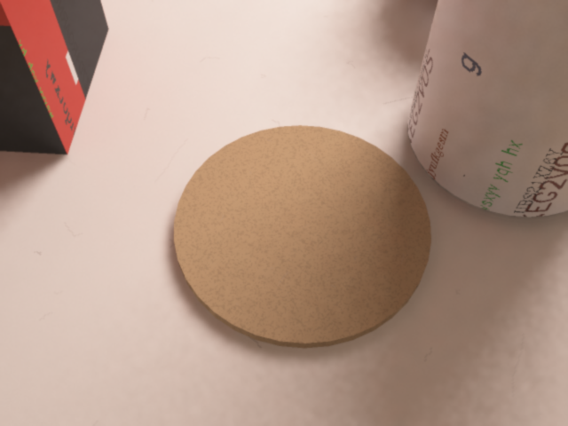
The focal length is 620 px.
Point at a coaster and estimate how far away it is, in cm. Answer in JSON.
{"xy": [302, 236], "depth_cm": 20.8}
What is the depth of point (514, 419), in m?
0.179
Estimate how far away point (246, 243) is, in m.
0.207
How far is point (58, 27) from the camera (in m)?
0.215
